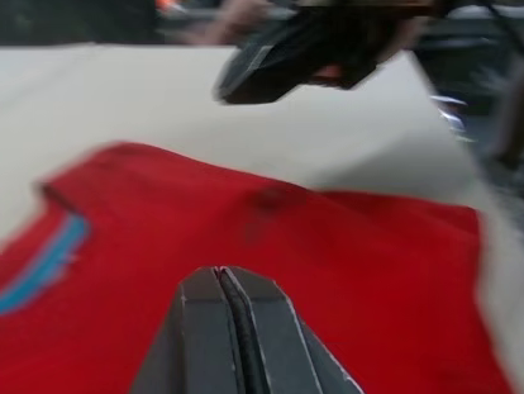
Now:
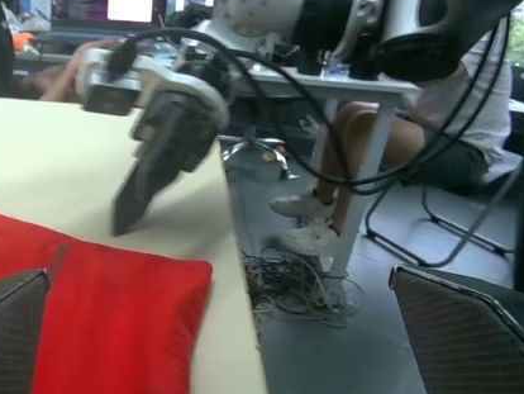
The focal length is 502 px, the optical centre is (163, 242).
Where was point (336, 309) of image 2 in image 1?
out of view
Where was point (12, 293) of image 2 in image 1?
on the gripper
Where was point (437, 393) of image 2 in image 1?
on the gripper
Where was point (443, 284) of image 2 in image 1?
on the gripper
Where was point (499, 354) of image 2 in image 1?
on the gripper
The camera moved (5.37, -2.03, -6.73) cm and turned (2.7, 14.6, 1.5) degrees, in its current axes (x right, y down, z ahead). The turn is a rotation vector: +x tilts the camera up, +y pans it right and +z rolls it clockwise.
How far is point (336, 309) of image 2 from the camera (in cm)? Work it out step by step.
In image 1: out of view, so can't triangulate
Depth: about 144.5 cm
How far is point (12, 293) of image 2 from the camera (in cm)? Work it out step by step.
In image 1: it moves with the camera, so can't triangulate
Depth: about 8.1 cm
